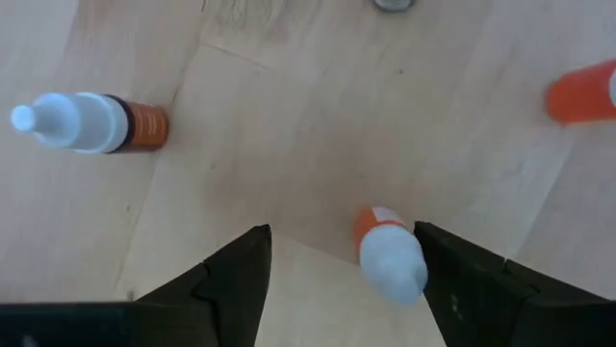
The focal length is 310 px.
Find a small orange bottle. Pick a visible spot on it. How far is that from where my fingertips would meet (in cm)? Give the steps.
Where the fingertips would meet: at (339, 231), depth ≈ 11.0 cm
Small orange bottle: at (391, 253), depth ≈ 7.6 cm
Forward = object depth - fingertip depth = 7.6 - 11.0 = -3.4 cm
Right of the fingertips ≈ 1.0 cm
Down from the fingertips ≈ 0.0 cm
Total distance = √(forward² + right² + down²) = √((-3.4)² + 1.0² + 0.0²) = 3.5 cm
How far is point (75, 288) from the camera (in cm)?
12.7
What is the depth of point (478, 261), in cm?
7.3
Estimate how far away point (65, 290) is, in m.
0.127
